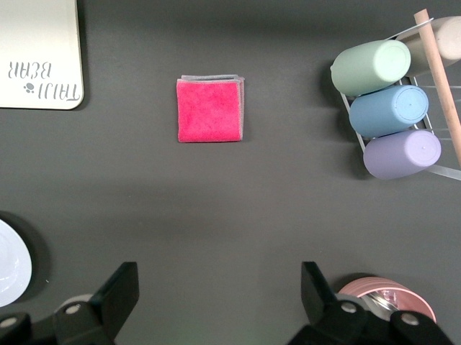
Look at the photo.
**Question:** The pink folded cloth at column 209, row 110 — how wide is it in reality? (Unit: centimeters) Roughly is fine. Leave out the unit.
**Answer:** 12

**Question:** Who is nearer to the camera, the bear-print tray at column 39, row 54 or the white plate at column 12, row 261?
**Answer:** bear-print tray

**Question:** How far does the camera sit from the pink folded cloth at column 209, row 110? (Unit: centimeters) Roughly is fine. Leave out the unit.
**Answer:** 51

